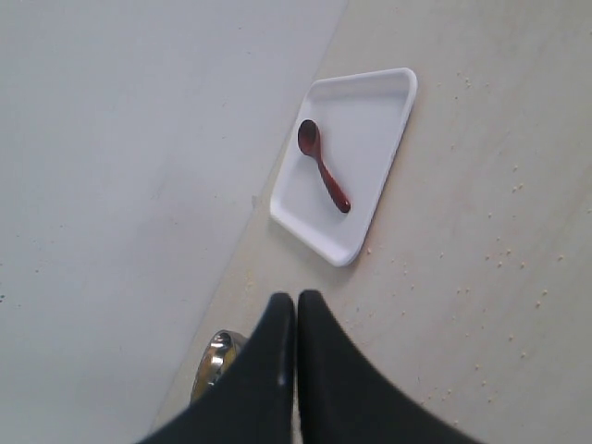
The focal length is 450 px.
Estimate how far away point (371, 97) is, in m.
0.494
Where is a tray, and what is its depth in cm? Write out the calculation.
Location: (370, 111)
Edge pixels: (307, 245), (368, 73)
Apparent size = √((368 − 307)² + (245 − 73)²) = 182 px
True size ≈ 19.9 cm
Depth = focal length × true size ÷ apparent size = 450 × 19.9 ÷ 182 = 49.2 cm
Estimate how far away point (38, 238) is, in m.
0.667
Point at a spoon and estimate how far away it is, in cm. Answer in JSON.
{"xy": [323, 166], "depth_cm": 53.2}
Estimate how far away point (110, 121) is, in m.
0.618
